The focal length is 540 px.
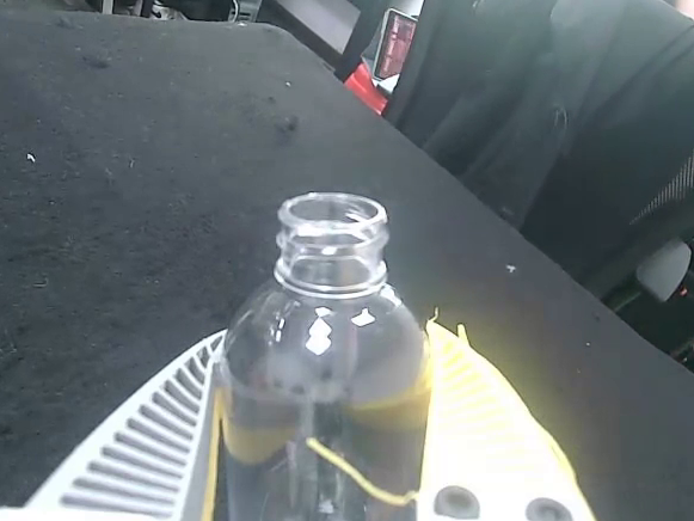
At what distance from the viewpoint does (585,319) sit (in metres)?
0.405

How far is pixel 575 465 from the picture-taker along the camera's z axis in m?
0.296

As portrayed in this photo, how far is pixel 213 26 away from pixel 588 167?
0.391 m

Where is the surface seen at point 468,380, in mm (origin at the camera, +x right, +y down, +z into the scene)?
(24, 24, 110)

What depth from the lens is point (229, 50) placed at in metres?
0.459

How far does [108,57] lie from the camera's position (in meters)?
0.372

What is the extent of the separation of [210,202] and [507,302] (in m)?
0.208

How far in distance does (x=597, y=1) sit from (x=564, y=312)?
12.10 inches

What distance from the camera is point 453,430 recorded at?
0.313 feet

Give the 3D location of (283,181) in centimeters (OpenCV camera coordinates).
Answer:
(-4.2, -5.3, 36.0)

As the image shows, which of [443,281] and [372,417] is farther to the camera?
[443,281]

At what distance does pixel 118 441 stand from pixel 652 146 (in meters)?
0.570

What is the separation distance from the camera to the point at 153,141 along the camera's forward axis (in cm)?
33.0

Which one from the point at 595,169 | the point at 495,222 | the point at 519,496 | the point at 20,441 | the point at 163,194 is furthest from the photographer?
the point at 595,169

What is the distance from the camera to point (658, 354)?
0.416m

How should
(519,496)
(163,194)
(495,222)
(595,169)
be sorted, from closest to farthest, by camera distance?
(519,496) < (163,194) < (495,222) < (595,169)

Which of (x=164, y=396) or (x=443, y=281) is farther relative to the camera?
(x=443, y=281)

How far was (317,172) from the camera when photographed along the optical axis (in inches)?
15.17

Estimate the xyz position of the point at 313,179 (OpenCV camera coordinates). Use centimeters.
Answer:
(-2.3, -5.6, 37.7)

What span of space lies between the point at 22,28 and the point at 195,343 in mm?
270

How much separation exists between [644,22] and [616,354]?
31.1 centimetres

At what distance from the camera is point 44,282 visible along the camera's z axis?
0.760 ft

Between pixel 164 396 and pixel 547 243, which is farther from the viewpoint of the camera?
pixel 547 243
